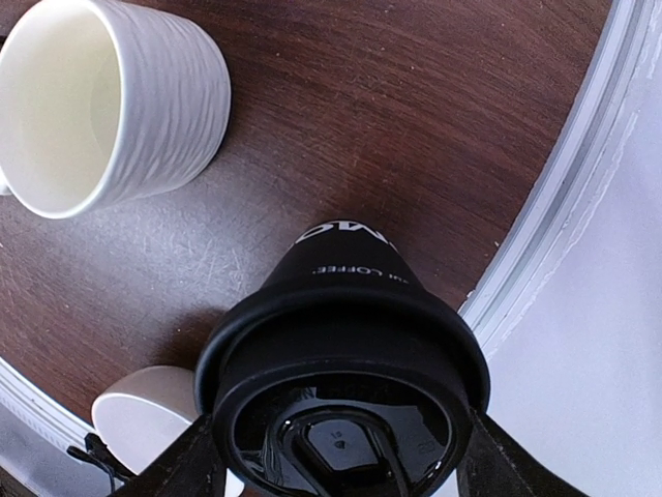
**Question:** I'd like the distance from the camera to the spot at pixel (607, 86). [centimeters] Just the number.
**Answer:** 16.0

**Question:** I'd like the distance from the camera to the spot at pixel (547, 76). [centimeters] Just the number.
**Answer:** 15.2

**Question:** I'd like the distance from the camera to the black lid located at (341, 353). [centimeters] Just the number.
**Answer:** 7.3

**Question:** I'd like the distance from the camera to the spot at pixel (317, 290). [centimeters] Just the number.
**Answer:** 8.3

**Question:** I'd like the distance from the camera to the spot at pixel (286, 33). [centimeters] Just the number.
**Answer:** 15.7

